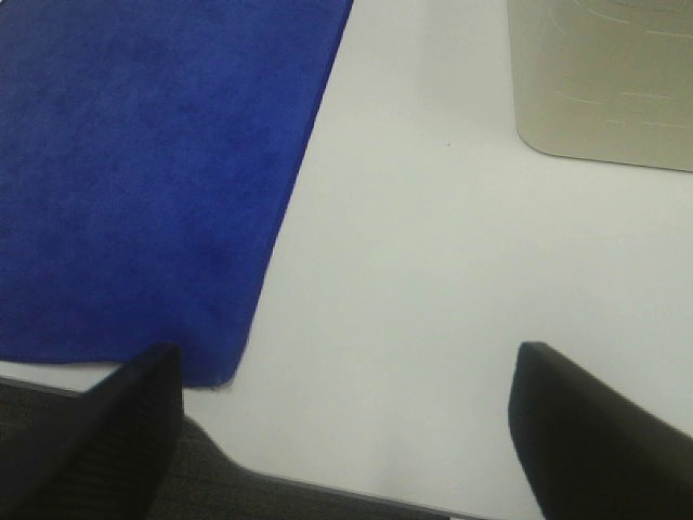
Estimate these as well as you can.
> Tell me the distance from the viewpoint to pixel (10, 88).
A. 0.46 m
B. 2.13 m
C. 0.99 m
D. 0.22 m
A. 0.46 m
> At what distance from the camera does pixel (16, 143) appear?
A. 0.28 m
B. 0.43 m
B. 0.43 m
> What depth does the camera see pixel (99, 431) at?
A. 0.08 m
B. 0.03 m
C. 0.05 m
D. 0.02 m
A. 0.08 m
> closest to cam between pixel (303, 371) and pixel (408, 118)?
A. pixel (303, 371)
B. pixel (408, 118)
A. pixel (303, 371)
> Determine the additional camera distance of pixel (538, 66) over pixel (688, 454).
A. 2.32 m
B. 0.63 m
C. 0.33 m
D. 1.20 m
C. 0.33 m
